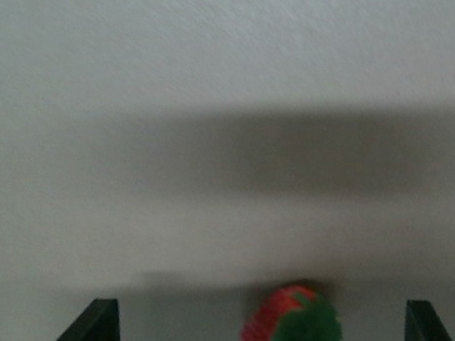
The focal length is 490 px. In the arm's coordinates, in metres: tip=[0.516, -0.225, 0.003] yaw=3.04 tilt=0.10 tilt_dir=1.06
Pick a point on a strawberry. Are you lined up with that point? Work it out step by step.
Strawberry: at (291, 337)
Where the gripper would land: (263, 310)
Gap right in the image ≈ 0.011 m
Gap up in the image ≈ -0.005 m
Image right, in the arm's axes = (cos(yaw), sin(yaw)) = (cos(3.04), sin(3.04)) = (-0.995, 0.101)
Image up, in the arm's axes = (-sin(yaw), cos(yaw)) = (-0.101, -0.995)
Move = gap right × image right + gap up × image up = 0.011 × (-0.995, 0.101) + (-0.005) × (-0.101, -0.995) = (-0.010, 0.006) m
Goal = tip + move = (0.516, -0.225) + (-0.010, 0.006) = (0.506, -0.219) m
Length of the move = √((-0.010)² + 0.006²) = 0.012 m
Lined up (within 0.02 m)? 0.012 < 0.02, so yes
